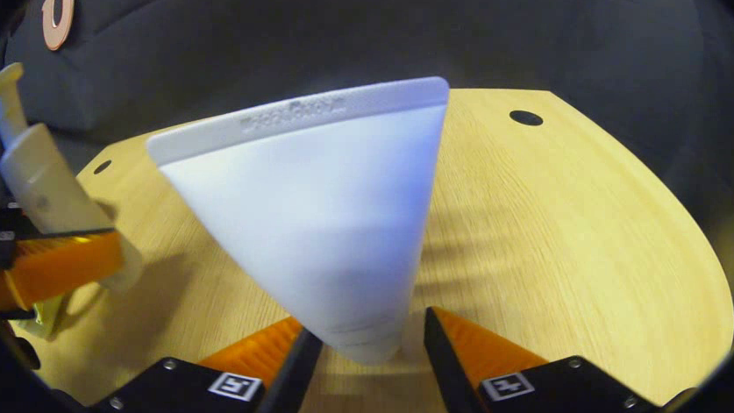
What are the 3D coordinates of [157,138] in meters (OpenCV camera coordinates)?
(-0.042, -0.015, 0.043)

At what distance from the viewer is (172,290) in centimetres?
19.6

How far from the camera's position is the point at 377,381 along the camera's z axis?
13.8 cm

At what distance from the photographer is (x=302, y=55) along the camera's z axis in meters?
0.376

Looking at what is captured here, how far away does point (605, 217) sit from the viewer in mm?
201

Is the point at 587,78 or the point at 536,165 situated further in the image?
the point at 587,78

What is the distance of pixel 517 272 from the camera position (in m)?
0.182

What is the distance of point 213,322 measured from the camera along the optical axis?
0.175m

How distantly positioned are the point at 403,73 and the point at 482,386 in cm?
46.6

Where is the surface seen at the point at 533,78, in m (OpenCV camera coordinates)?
(0.306, -0.260, 0.395)

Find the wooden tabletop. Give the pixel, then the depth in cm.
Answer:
[577,237], 19.3 cm

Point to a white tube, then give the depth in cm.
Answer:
(324, 210), 5.9 cm

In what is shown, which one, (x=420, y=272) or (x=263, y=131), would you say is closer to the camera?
(x=263, y=131)

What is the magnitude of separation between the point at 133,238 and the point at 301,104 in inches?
13.24

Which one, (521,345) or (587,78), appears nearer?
(521,345)

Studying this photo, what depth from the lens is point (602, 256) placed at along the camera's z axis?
0.567 ft

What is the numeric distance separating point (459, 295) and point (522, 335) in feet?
0.186

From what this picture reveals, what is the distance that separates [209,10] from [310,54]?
200 mm

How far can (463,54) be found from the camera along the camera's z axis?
372 mm
